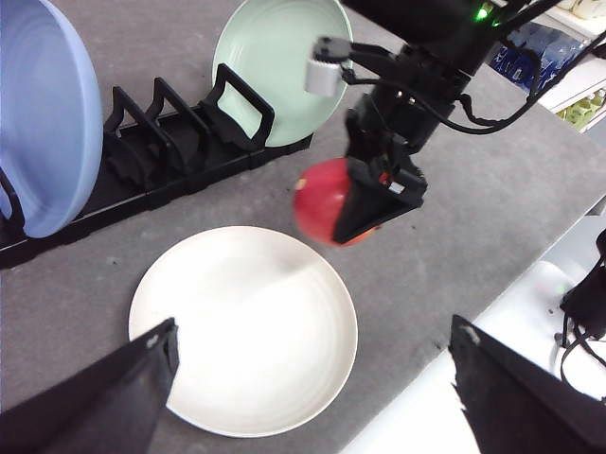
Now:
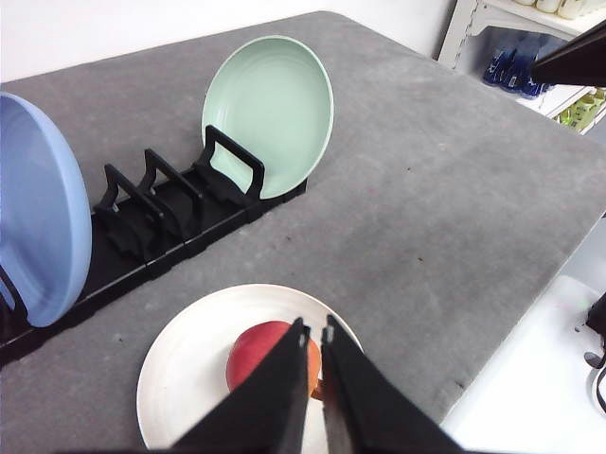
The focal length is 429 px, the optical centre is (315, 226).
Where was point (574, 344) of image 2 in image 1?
[546, 324]
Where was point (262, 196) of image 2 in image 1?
[268, 144]
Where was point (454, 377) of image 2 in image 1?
[433, 339]
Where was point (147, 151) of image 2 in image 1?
[157, 80]
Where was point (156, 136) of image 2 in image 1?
[163, 69]
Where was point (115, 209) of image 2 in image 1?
[118, 135]
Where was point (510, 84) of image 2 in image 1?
[514, 77]
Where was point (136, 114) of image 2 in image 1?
[144, 44]
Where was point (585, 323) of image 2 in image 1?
[559, 307]
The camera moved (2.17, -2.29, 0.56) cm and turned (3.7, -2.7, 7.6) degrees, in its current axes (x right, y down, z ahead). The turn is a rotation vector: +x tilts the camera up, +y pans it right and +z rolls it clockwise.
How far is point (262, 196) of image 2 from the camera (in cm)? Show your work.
Match in image 1: (268, 144)
Lens distortion: small
Corrected for the turn = (268, 144) rotated by (-3.7, 2.7, -7.6) degrees = (280, 178)
Disparity in x = 280 − 262 = 18 px
Pixels from centre = 280 − 315 = -35 px
Depth = (focal length × move right − pixels from centre × move ahead) / disparity = (429 × 2.17 − (-35) × 0.56) / 18 = (930.93 − (-19.6)) / 18 = 950.53 / 18 = 52.8 cm
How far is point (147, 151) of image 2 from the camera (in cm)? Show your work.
Match in image 1: (157, 80)
Lens distortion: small
Corrected for the turn = (157, 80) rotated by (-3.7, 2.7, -7.6) degrees = (167, 132)
Disparity in x = 167 − 147 = 20 px
Pixels from centre = 167 − 315 = -148 px
Depth = (focal length × move right − pixels from centre × move ahead) / disparity = (429 × 2.17 − (-148) × 0.56) / 20 = (930.93 − (-82.88)) / 20 = 1013.81 / 20 = 50.7 cm
